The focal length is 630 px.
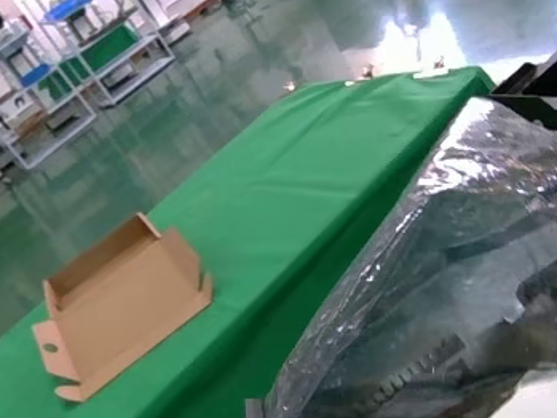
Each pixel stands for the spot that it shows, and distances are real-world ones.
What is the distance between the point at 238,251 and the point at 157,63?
21.658ft

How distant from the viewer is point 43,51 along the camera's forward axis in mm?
6830

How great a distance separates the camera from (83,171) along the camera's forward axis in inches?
211.82

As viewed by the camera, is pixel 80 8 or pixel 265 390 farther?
pixel 80 8

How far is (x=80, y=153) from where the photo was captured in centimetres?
600.4

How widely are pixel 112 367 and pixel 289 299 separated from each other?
0.289 metres

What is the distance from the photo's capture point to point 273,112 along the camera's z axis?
59.16 inches

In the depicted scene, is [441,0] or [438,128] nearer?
[438,128]

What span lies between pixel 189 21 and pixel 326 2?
3.215 meters

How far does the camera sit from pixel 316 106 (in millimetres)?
1395

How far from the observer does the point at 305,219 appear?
3.335 ft

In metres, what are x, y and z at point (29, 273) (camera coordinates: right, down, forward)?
(-1.633, 0.424, 4.021)

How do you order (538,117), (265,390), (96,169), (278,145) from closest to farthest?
(538,117)
(265,390)
(278,145)
(96,169)

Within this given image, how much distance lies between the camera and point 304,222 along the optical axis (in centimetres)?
101.0

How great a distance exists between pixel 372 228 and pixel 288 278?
17.0 centimetres

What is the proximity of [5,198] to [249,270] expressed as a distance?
5850 mm

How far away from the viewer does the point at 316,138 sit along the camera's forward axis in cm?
124.8

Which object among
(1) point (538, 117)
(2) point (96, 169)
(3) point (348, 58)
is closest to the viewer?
(1) point (538, 117)

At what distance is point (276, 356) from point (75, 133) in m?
6.216

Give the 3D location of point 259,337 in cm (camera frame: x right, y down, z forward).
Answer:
(-2.8, 18.4, 90.8)

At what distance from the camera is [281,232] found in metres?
1.023

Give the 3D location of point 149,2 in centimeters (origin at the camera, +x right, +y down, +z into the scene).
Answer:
(-165.9, -265.3, 787.3)

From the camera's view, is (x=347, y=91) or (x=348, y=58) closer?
(x=347, y=91)
